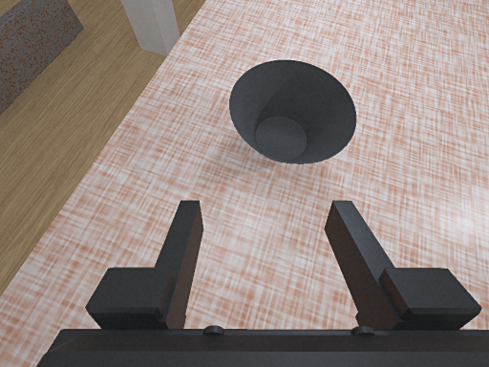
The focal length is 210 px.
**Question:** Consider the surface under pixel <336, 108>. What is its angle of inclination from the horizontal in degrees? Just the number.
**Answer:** 62

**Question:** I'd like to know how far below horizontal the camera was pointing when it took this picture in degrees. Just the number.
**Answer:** 69

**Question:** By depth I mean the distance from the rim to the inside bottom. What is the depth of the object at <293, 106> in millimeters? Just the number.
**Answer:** 76

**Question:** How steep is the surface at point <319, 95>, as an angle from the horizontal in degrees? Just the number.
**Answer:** 61

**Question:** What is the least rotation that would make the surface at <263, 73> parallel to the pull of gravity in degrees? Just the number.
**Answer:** 27

